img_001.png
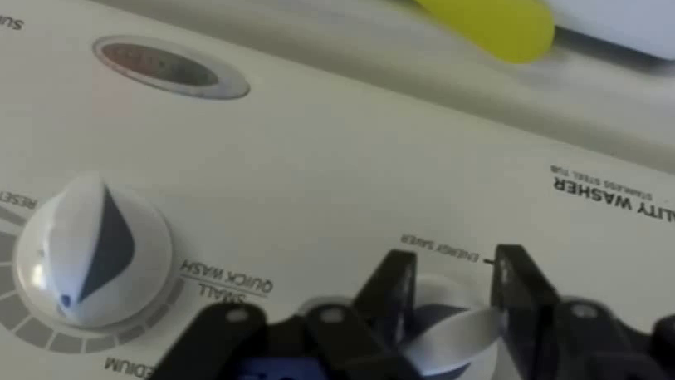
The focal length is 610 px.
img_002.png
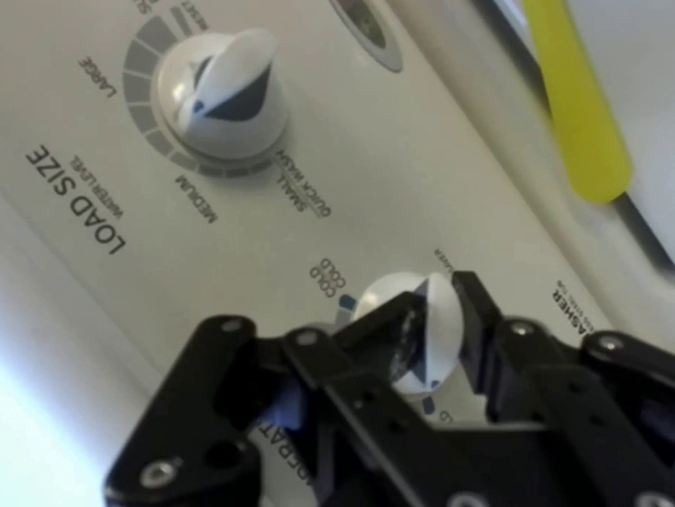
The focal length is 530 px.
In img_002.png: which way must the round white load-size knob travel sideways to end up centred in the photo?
right

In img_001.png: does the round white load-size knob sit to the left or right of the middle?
left

